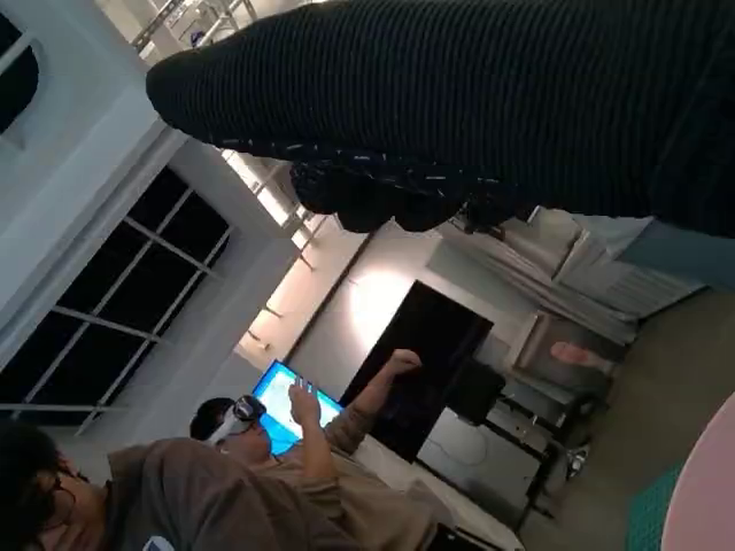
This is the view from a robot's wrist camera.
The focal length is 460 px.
lens-to-spot at x=470, y=106 distance - 63 mm
range to the spot at x=346, y=116 - 71 mm
sensor-to-spot at x=401, y=141 distance - 70 mm
